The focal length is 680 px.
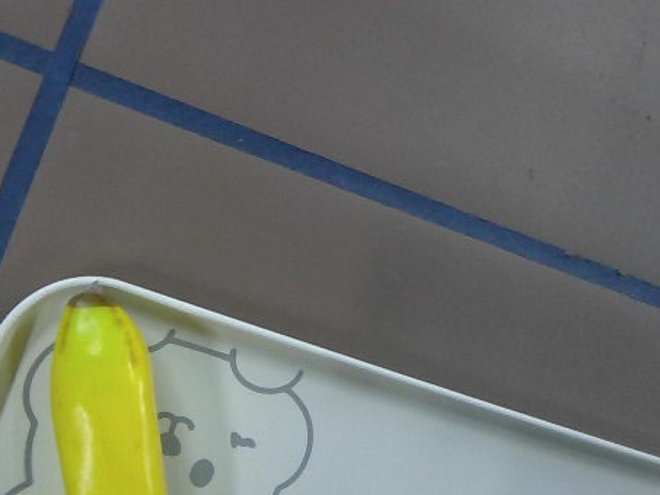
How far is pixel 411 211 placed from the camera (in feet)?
0.967

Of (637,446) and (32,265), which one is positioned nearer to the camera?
(32,265)

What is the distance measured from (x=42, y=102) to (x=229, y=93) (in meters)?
0.071

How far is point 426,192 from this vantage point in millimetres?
297

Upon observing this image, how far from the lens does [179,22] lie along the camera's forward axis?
10.34 inches

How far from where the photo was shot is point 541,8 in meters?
0.317

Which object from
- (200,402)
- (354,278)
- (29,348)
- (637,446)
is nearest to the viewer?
(29,348)

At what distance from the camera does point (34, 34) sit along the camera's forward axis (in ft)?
0.804

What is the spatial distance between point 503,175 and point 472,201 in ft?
0.065

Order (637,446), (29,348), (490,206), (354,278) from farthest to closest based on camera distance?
(637,446) → (490,206) → (354,278) → (29,348)

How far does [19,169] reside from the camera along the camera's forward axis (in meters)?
0.243

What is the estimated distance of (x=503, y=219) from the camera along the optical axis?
30.9cm

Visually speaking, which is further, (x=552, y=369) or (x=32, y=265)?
(x=552, y=369)

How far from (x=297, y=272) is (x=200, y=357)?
5.1 cm

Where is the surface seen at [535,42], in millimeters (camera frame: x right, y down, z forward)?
(95, -95, 316)

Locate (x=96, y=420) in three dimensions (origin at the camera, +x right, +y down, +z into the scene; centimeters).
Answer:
(-7.6, 5.6, 21.9)

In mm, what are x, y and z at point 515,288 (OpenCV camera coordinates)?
(83, 18, 311)

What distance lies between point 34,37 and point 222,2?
0.074m

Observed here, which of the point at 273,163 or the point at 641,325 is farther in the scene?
the point at 641,325

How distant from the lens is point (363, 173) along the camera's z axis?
0.943 feet

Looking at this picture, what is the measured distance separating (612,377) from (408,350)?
4.12 inches

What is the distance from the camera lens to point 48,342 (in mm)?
245

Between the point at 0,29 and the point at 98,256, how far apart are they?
0.092m
